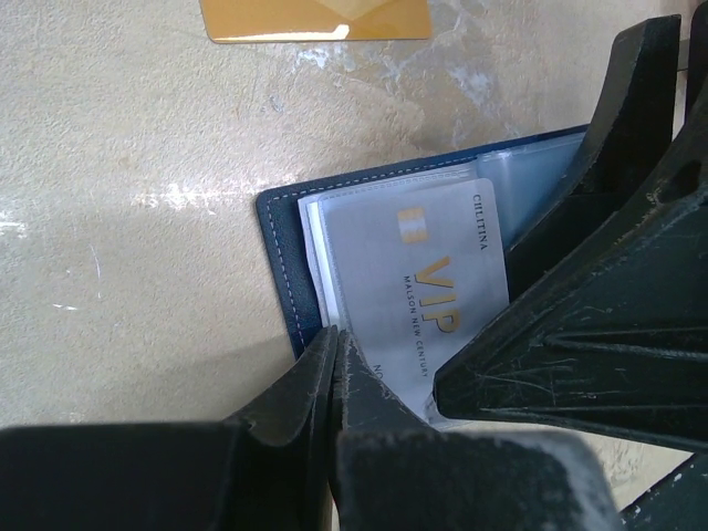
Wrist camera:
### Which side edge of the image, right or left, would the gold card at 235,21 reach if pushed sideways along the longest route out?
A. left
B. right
B

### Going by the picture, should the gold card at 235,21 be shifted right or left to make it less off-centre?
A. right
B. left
A

